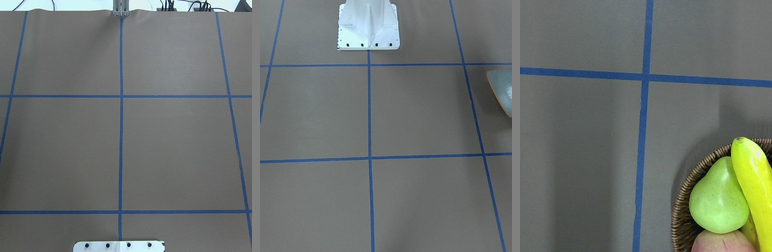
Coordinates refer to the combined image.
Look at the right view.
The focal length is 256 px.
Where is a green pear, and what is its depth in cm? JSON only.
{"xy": [718, 198], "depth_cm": 29.9}
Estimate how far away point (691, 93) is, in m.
0.366
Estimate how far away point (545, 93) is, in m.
0.364
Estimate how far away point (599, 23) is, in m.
0.363
